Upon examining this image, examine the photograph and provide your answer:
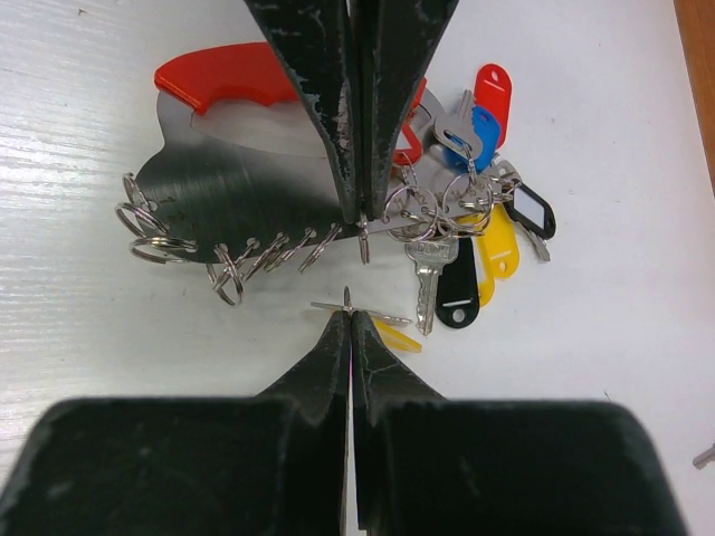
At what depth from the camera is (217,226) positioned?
0.455 feet

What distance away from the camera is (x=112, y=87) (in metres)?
0.146

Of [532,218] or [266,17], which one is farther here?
[532,218]

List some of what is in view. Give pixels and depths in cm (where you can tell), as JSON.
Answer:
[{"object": "keyring", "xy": [240, 184]}, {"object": "yellow tag", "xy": [390, 331], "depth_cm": 19.0}]

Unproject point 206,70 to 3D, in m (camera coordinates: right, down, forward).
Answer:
(-0.055, -0.072, 0.157)

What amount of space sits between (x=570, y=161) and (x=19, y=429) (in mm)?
283

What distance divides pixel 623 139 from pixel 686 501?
0.244 m

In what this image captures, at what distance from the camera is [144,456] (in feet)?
0.101

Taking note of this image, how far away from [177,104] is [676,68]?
0.356 metres

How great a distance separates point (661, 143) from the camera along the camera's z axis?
0.304m

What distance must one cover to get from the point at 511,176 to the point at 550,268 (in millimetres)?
59

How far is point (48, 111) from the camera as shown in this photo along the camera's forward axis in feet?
0.449

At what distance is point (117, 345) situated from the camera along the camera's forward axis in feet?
0.463

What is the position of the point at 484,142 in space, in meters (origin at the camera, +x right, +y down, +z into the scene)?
(0.059, -0.059, 0.203)

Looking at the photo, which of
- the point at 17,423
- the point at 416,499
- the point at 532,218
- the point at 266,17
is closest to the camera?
the point at 416,499

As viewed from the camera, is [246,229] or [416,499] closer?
[416,499]

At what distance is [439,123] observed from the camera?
0.185m

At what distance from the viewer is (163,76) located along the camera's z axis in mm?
151
